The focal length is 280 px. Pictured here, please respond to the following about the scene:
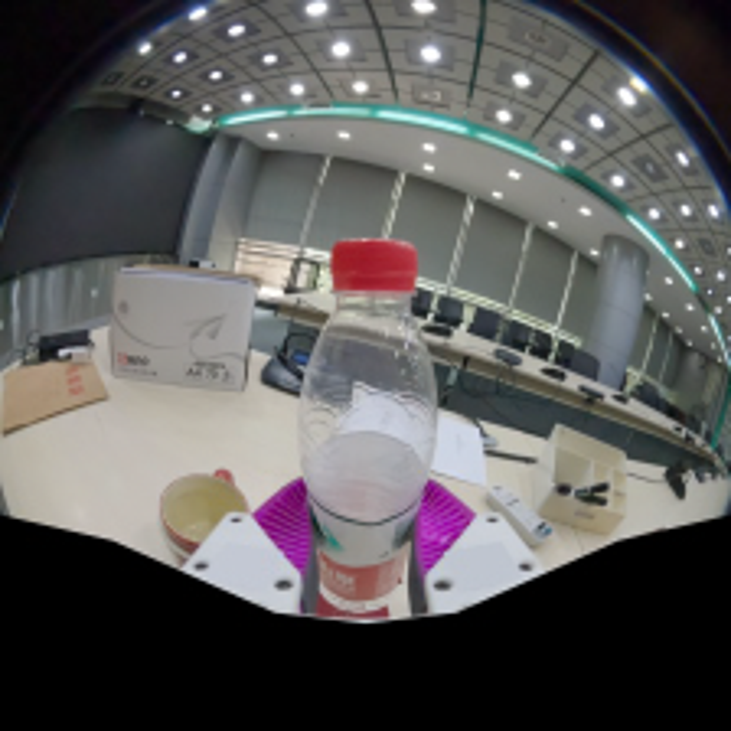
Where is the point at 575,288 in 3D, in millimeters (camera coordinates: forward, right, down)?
(4732, 4487, -1616)

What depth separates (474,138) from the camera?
2.332 metres

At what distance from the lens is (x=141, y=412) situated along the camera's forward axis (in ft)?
1.197

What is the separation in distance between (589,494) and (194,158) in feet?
19.301

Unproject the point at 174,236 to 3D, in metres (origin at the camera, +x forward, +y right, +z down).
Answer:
(3.711, -3.344, -2.210)

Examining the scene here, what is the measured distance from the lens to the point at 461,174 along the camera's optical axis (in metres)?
3.575

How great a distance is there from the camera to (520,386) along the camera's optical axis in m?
1.593

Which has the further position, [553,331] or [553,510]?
[553,331]

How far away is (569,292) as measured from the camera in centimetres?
477.5

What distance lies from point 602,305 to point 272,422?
189.30 inches

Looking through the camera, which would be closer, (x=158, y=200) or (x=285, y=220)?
(x=158, y=200)

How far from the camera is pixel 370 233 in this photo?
15.379ft

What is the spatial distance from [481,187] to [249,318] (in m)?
4.887

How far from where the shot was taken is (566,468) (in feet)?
1.396

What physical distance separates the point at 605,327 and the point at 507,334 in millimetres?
1907

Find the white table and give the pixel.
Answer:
[99, 458]

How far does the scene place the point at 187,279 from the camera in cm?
41.5

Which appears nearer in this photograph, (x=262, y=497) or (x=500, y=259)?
(x=262, y=497)
